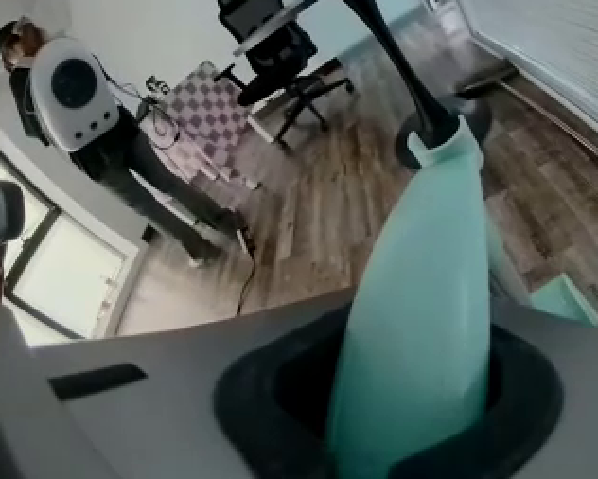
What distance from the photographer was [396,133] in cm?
116.8

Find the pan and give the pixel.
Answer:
(566, 301)

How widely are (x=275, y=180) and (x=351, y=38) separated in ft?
4.314

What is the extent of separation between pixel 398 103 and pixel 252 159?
1294mm

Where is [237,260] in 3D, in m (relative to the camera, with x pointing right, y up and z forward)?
(-0.316, -0.110, 1.596)

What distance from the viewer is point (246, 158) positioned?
2.353 meters

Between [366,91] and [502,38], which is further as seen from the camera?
[366,91]

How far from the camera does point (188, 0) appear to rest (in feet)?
5.944

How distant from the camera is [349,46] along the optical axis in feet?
6.326

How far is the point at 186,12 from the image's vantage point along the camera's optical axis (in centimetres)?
188.4

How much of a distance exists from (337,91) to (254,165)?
819 millimetres

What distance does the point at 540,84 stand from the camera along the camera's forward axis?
66.0 cm

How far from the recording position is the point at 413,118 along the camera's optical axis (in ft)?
3.659

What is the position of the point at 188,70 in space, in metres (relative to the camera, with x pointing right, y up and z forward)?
(-1.050, 1.351, 2.263)

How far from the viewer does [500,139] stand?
0.747 meters

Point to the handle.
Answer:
(413,284)

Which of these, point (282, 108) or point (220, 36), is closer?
point (220, 36)

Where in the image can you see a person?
(82, 106)

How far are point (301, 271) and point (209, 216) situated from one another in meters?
0.749

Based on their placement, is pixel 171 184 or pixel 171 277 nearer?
pixel 171 184
